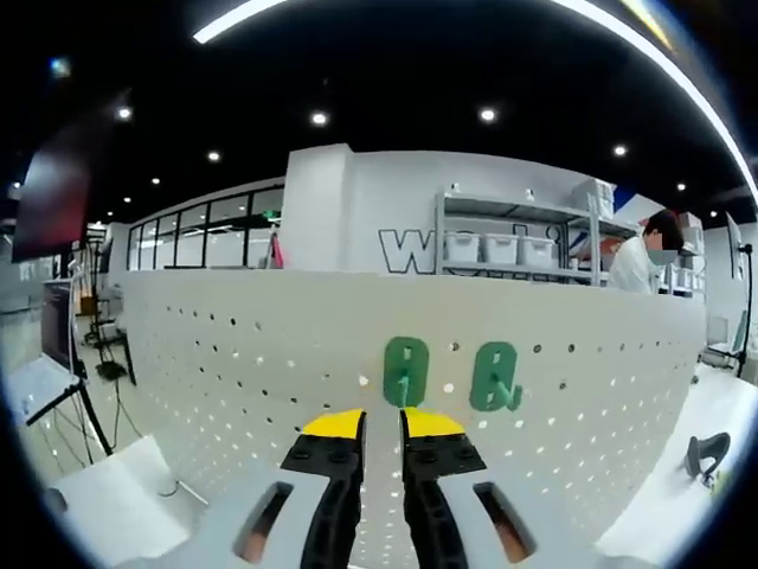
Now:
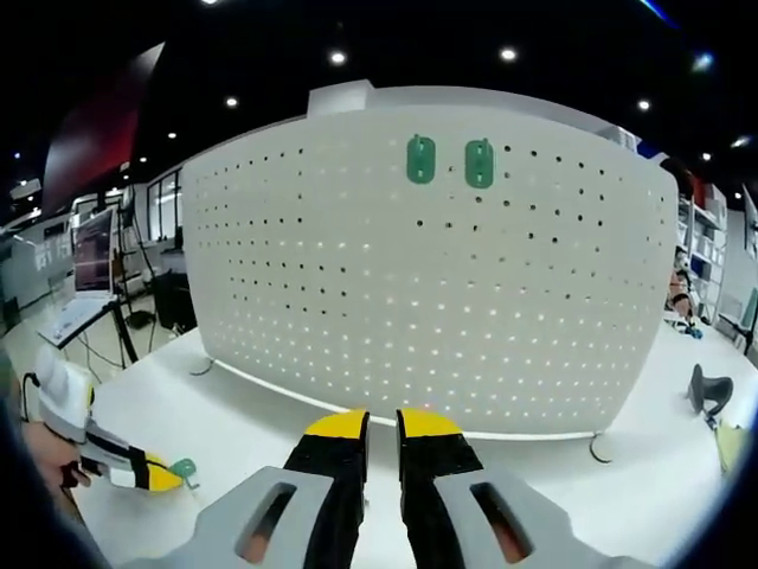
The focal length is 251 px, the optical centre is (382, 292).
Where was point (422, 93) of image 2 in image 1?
[401, 158]
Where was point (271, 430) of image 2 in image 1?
out of view
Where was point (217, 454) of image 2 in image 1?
out of view
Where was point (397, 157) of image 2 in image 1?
[368, 370]
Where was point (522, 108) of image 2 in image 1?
[500, 170]
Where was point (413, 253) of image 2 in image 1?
[391, 480]
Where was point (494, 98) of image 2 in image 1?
[472, 162]
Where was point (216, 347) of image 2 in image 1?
[179, 474]
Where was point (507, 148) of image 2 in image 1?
[539, 354]
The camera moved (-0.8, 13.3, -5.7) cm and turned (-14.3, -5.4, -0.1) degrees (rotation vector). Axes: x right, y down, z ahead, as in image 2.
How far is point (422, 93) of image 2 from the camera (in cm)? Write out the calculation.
Match in image 1: (401, 158)
Lens distortion: too large to triangulate
Depth: about 210.1 cm
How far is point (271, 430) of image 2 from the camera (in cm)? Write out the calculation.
Match in image 1: out of view, so can't triangulate
Depth: about 27.4 cm
